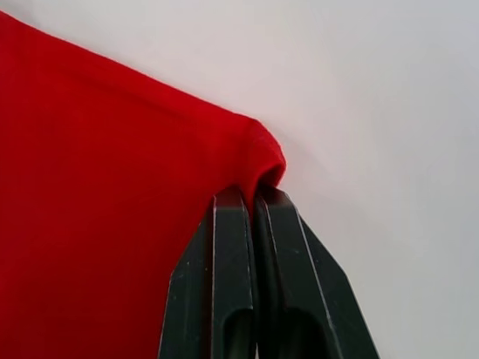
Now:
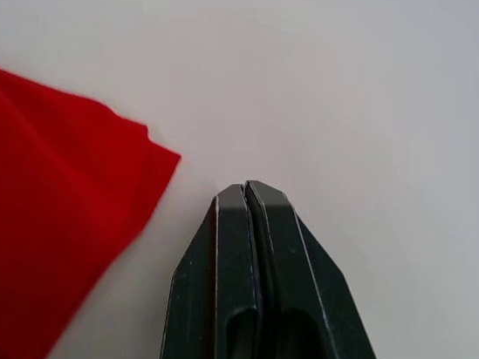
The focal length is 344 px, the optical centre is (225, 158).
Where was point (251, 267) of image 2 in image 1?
on the gripper
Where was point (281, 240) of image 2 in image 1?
on the gripper
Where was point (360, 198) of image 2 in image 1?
out of view
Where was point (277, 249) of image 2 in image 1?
on the gripper
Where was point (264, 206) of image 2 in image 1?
on the gripper
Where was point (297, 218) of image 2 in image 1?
on the gripper
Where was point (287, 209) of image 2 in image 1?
on the gripper
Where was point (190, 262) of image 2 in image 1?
on the gripper
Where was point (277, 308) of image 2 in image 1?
on the gripper
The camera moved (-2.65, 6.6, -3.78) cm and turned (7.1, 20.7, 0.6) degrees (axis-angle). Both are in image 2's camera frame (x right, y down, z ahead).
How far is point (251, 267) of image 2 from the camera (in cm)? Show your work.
Same point in image 1: it moves with the camera, so can't triangulate
Estimated depth ≈ 6.1 cm
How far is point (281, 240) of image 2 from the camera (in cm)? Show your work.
Same point in image 1: it moves with the camera, so can't triangulate
Estimated depth ≈ 6.4 cm
